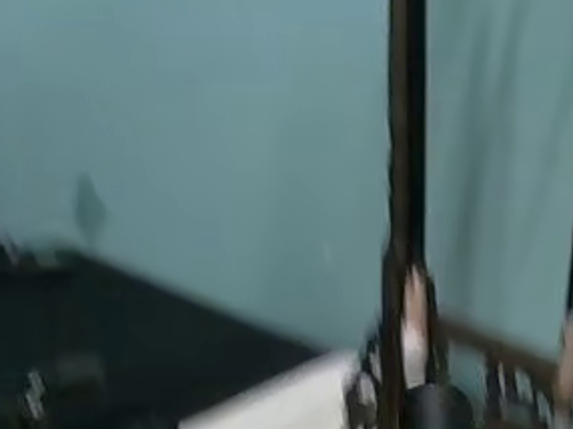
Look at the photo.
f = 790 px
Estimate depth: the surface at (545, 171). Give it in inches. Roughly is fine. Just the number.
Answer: 18
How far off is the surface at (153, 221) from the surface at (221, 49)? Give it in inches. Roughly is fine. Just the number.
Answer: 8
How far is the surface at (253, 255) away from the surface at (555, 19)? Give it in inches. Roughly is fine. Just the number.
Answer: 12
